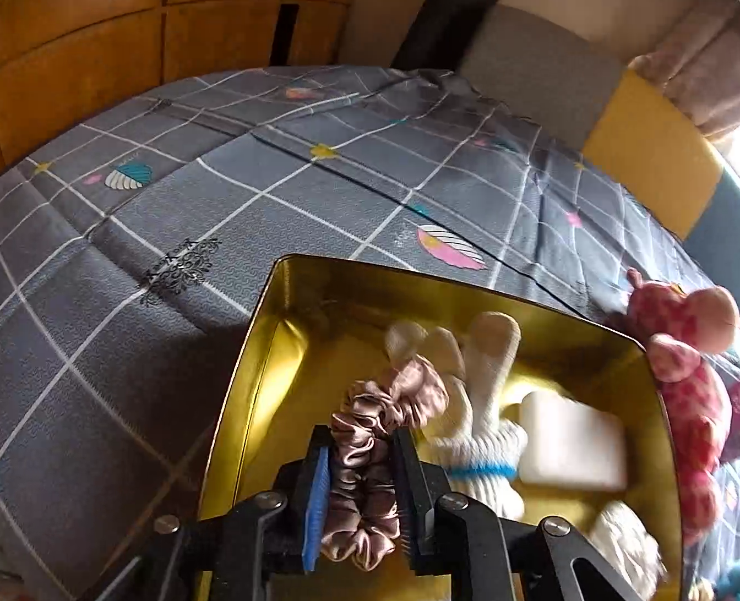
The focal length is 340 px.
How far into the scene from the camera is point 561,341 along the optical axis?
8.40 inches

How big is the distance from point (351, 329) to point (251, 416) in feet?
0.265

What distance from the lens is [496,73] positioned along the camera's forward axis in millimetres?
679

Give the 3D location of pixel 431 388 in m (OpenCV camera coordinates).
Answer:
(0.025, 0.035, 0.130)

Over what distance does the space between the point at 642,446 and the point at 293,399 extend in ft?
0.824

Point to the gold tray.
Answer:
(259, 359)

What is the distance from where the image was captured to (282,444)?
15.8cm

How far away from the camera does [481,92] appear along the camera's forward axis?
72.2 centimetres

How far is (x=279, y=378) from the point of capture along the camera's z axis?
0.181m

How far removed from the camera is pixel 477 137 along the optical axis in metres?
0.482

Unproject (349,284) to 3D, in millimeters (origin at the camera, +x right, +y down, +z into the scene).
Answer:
(-11, -9, 194)

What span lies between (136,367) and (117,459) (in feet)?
0.183

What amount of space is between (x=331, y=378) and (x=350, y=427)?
0.084m

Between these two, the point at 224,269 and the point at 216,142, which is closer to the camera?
the point at 224,269

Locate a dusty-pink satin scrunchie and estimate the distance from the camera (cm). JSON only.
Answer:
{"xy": [372, 458], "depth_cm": 10.4}

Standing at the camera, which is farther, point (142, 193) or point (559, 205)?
point (559, 205)

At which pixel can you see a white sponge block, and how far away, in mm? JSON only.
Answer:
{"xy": [573, 446], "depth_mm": 166}

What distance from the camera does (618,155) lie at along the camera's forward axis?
2.054 feet

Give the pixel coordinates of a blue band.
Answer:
[485, 470]

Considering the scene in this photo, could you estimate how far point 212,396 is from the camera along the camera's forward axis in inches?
6.53

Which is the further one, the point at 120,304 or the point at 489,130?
the point at 489,130
